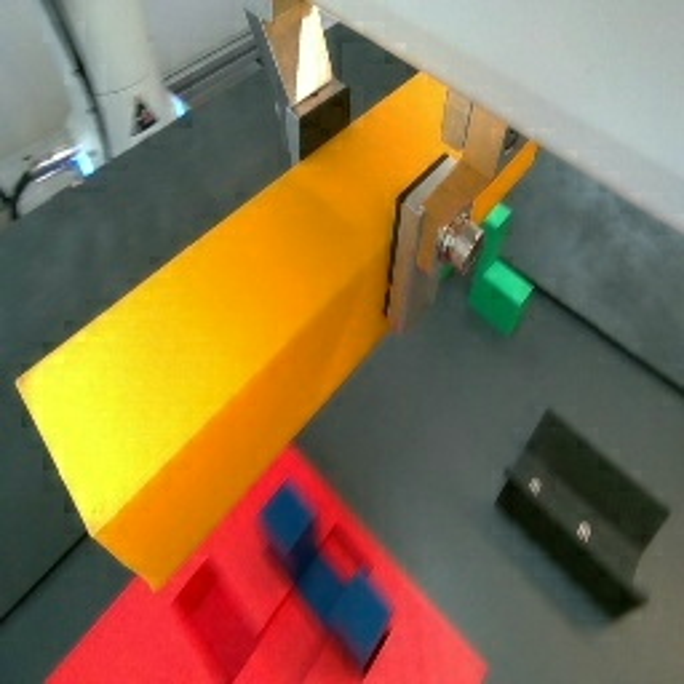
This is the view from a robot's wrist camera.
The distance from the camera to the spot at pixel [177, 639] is 30.6 cm.
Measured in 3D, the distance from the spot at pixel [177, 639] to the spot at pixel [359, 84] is 52.0 cm.
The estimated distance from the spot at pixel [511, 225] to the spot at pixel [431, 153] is 45.8 cm.
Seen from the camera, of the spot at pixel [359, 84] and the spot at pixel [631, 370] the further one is the spot at pixel [359, 84].
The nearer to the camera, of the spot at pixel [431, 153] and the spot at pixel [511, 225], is the spot at pixel [431, 153].
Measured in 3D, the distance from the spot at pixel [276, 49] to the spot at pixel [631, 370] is 51.9 cm.
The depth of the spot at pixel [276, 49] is 13.1 cm.
